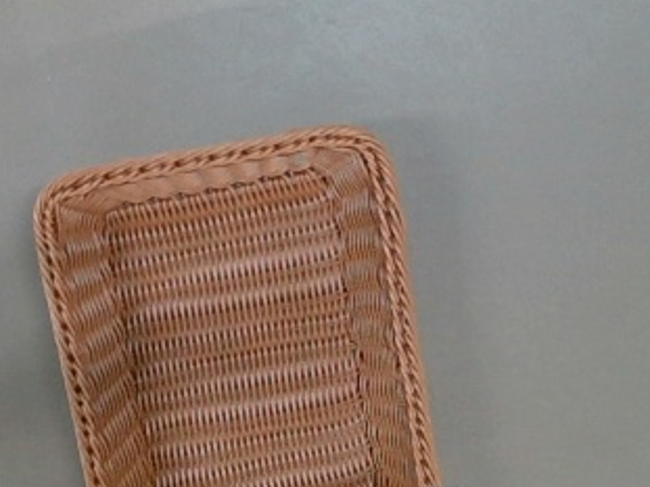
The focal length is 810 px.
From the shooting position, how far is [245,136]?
586 millimetres

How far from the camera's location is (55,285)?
1.776ft

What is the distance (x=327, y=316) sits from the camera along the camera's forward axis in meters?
0.611

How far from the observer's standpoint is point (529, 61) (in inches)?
23.38

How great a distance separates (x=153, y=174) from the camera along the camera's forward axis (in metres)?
0.541

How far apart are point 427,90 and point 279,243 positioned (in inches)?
6.07

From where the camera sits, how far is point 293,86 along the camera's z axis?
582mm

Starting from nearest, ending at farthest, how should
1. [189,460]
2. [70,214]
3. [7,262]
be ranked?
[70,214] → [7,262] → [189,460]

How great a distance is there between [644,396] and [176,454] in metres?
0.361

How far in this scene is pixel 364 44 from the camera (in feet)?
1.907

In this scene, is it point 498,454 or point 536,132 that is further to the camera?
point 498,454

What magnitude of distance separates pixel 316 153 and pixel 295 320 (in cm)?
13.1

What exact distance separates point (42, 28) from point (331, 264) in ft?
0.889

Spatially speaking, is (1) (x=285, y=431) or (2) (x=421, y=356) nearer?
(2) (x=421, y=356)

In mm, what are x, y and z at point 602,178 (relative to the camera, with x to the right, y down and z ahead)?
(202, -48, 615)

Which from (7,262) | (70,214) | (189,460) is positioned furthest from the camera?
(189,460)

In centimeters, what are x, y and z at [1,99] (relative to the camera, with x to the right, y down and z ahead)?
(-23.6, -10.5, 56.4)

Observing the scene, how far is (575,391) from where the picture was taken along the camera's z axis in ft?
2.107

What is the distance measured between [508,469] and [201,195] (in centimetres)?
31.8

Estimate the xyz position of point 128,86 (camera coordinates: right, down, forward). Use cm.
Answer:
(-14.2, -11.4, 57.1)

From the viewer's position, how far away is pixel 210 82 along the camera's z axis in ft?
1.889

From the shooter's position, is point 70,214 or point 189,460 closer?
point 70,214

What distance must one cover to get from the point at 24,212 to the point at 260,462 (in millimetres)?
262
